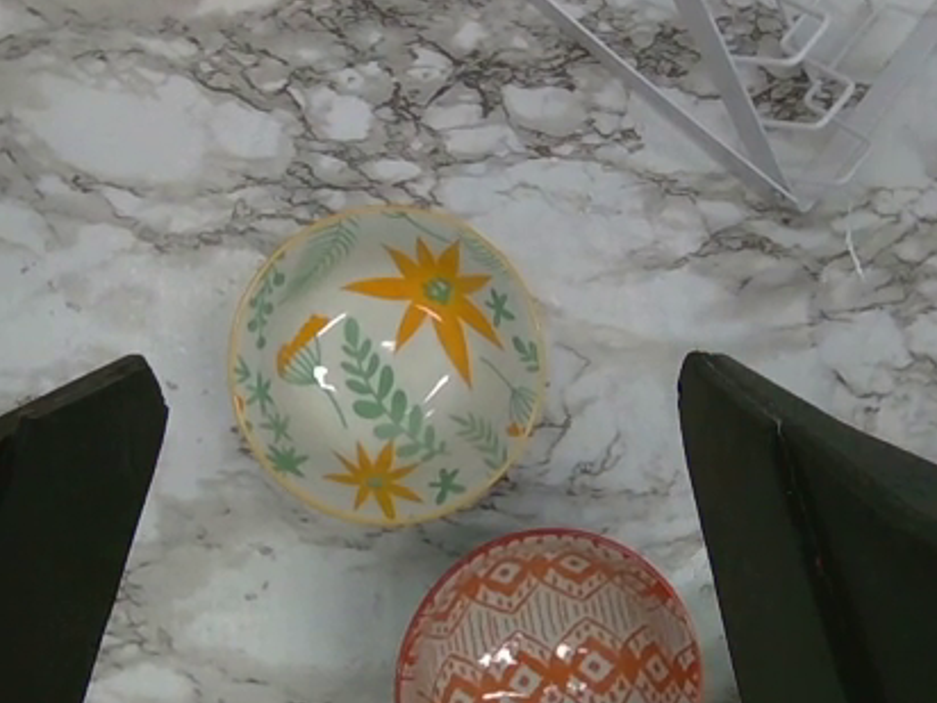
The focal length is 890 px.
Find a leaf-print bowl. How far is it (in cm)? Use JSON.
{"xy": [390, 365], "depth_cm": 38.6}
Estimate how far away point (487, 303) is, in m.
0.366
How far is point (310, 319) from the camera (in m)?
0.376
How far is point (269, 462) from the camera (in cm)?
33.3
